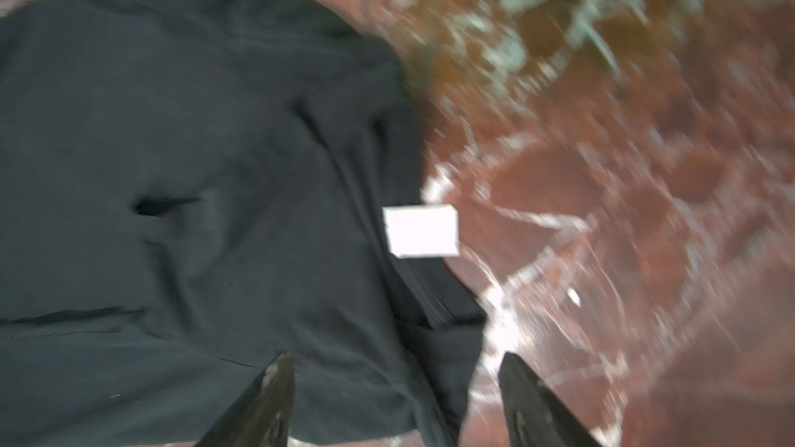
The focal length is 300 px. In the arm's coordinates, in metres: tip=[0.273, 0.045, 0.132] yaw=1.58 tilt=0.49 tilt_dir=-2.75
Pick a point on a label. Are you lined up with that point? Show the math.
Label: pixel (423, 231)
Spot straight below the gripper: (424, 265)
Gap right in the image ≈ -0.001 m
Gap up in the image ≈ 0.023 m
Image right, in the arm's axes = (cos(yaw), sin(yaw)) = (cos(1.58), sin(1.58)) = (-0.009, 1.000)
Image up, in the arm's axes = (-sin(yaw), cos(yaw)) = (-1.000, -0.009)
Move = gap right * image right + gap up * image up = -0.001 * (-0.009, 1.000) + 0.023 * (-1.000, -0.009) = (-0.023, -0.001) m
Target = tip + move = (0.273, 0.045) + (-0.023, -0.001) = (0.250, 0.044) m
Distance to move = sqrt((-0.023)^2 + (-0.001)^2) = 0.023 m
Lined up (within 0.02 m)? 0.023 >= 0.02, so no
